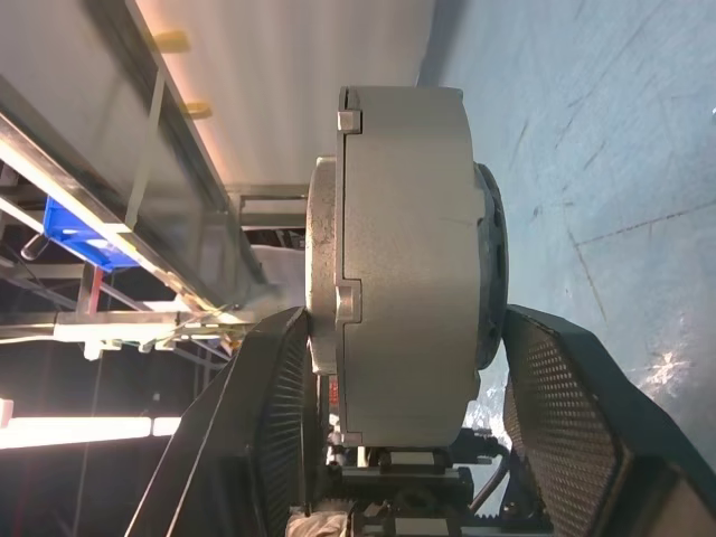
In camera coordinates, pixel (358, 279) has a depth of 8.7cm.
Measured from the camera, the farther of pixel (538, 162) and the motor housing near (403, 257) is pixel (538, 162).
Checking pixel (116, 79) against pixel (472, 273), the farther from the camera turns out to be pixel (116, 79).
